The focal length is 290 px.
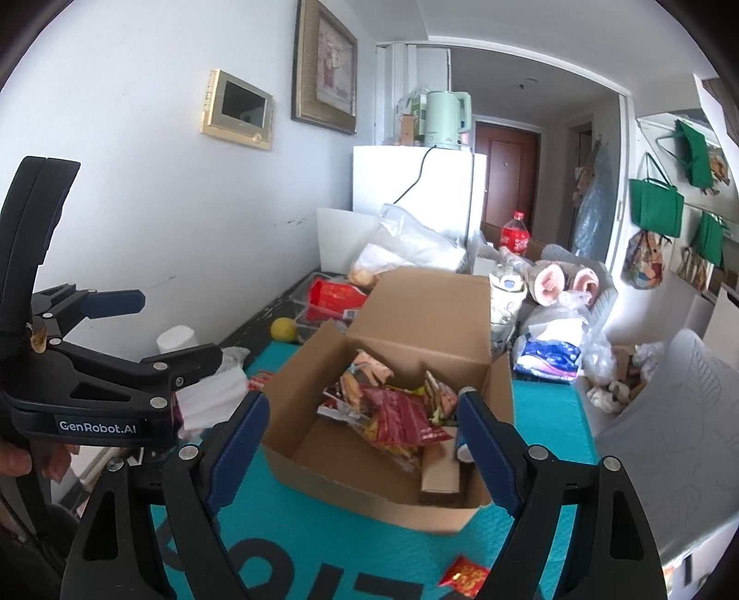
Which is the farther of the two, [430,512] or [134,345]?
[134,345]

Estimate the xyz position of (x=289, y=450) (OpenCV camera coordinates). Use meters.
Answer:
(-0.096, 0.177, 0.333)

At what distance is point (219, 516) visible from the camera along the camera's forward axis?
0.807 feet

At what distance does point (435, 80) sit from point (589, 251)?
61.01 inches

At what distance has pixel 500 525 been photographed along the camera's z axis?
0.24m

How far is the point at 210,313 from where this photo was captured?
56.2 cm

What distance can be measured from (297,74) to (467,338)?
82.2 centimetres

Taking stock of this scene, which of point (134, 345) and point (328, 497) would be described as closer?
point (328, 497)

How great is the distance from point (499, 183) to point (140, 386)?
4.04 m

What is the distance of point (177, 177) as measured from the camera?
0.40 meters

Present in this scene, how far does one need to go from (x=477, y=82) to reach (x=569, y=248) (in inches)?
70.34

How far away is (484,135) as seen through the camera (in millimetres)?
2962

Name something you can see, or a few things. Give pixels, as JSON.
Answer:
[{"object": "red packet", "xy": [464, 577]}]

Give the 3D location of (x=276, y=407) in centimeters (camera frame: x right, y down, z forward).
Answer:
(-9.8, 10.5, 29.9)

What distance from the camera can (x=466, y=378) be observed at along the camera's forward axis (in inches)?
16.13

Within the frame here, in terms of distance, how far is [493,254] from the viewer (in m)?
0.76

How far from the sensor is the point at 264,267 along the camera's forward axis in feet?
2.41

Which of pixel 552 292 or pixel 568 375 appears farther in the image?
pixel 552 292
